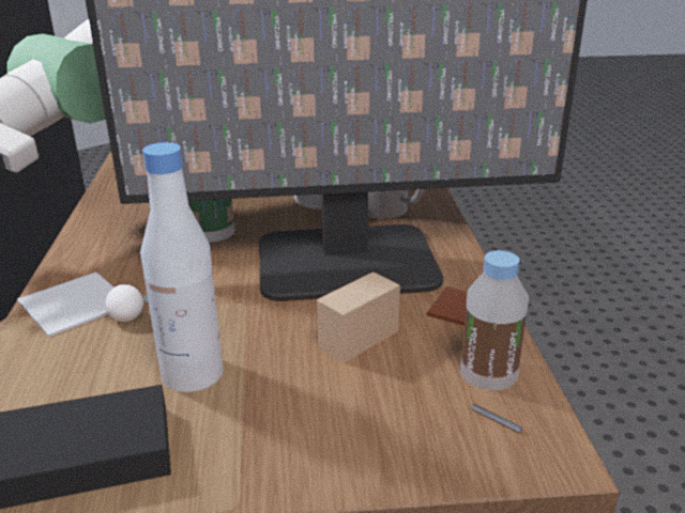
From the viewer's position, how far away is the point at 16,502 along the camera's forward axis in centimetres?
53.4

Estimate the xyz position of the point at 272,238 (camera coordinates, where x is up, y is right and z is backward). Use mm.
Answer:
(23, -93, -919)

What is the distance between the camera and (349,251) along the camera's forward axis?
2.884ft

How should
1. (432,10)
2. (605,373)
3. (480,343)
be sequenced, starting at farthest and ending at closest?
(605,373), (432,10), (480,343)

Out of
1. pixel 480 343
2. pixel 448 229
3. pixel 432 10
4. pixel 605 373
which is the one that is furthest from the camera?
pixel 605 373

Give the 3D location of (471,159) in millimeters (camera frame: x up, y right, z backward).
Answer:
(116, 154, -827)

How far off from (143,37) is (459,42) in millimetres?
338

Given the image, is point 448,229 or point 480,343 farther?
point 448,229

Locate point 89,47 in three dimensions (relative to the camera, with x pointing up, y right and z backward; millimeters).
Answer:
(255, -308, -844)

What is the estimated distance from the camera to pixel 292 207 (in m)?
1.032

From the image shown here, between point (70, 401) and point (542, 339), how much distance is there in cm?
156.5

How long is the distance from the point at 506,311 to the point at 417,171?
0.266m

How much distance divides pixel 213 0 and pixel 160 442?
1.452ft

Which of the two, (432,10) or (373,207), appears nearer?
(432,10)

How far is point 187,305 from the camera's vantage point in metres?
0.614

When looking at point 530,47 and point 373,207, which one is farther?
point 373,207

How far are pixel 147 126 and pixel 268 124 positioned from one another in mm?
133

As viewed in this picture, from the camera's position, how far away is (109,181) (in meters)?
1.132

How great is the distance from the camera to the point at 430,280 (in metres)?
0.819

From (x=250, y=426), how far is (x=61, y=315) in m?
0.291

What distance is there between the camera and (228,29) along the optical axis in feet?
2.387

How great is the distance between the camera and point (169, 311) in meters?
0.615

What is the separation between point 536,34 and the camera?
0.766 meters
